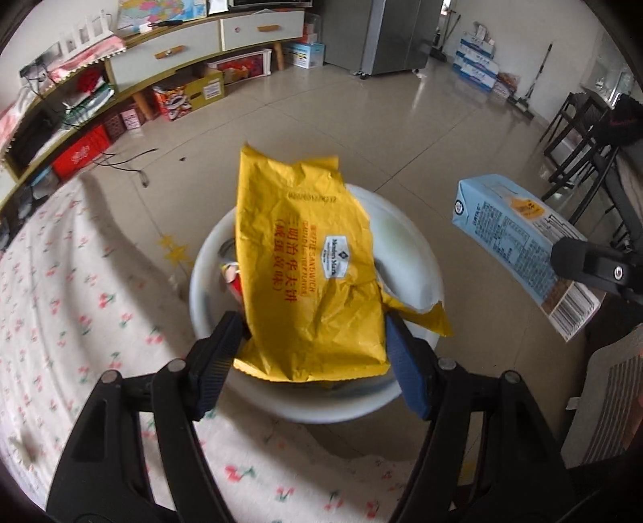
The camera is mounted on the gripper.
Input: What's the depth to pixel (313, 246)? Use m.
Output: 0.111 m
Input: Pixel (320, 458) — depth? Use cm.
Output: 11.7 cm
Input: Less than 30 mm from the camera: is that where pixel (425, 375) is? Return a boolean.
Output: false
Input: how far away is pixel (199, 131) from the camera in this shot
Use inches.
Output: 29.6 in
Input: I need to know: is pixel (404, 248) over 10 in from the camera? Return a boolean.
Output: false
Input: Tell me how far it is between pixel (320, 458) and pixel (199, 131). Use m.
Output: 0.945 m
